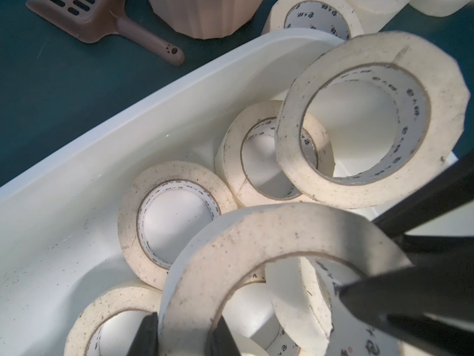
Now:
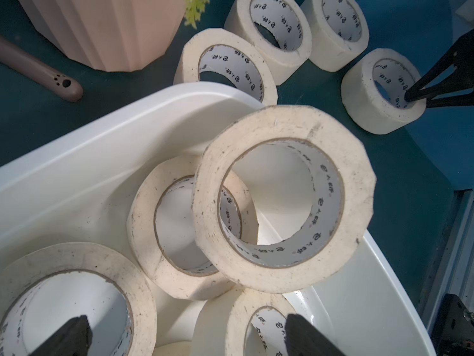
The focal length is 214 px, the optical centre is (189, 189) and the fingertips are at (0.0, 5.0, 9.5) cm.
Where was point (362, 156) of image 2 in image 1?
[454, 74]
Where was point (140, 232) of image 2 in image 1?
[230, 159]
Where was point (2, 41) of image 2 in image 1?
[133, 23]
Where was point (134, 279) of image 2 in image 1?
[223, 192]
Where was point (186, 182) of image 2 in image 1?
[267, 125]
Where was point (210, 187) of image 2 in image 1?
[294, 113]
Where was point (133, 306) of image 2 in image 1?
[222, 211]
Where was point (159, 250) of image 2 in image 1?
[244, 174]
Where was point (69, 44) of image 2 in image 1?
[179, 18]
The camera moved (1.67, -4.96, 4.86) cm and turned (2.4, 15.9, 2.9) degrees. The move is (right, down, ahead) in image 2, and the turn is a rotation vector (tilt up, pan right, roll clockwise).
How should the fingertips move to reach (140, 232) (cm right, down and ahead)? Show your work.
Match in image 1: (230, 159)
Lens distortion: small, but non-square pixels can throw off triangulation
Depth by eye: about 16.3 cm
Right of the camera: about -3.7 cm
Down from the camera: about 3.0 cm
From the fingertips = (right, down, depth) - fingertips = (-3.7, 3.0, 16.3) - (0.0, 5.0, 9.5) = (-3.7, -2.0, 6.8) cm
Between the fingers? no
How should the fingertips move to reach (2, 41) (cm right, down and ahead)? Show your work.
Match in image 1: (133, 23)
Lens distortion: small
Corrected for the turn = (133, 23) rotated by (-2.4, -15.9, -2.9) degrees = (56, 22)
Shift in x = 56 - 2 = 54 px
Pixels from centre = 56 - 189 = -133 px
Depth = (focal length * move right - pixels from centre * move ahead) / shift = (214 * 1.67 - (-133) * 4.86) / 54 = (357.38 - (-646.38)) / 54 = 1003.76 / 54 = 18.6 cm
Right of the camera: about -16.3 cm
Down from the camera: about -12.2 cm
From the fingertips = (right, down, depth) - fingertips = (-16.3, -12.2, 18.6) - (0.0, 5.0, 9.5) = (-16.3, -17.2, 9.1) cm
Between the fingers? no
